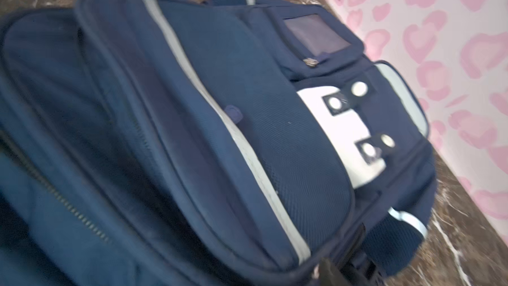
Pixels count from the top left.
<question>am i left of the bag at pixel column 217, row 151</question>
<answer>no</answer>
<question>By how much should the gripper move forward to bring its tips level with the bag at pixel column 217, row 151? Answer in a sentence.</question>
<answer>Ignoring sideways offset, the bag at pixel column 217, row 151 is ahead of the fingertips along the gripper's axis by 4.5 cm.</answer>
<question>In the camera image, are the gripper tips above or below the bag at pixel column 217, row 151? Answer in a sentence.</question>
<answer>The gripper tips appear below the bag at pixel column 217, row 151 in the camera image.</answer>
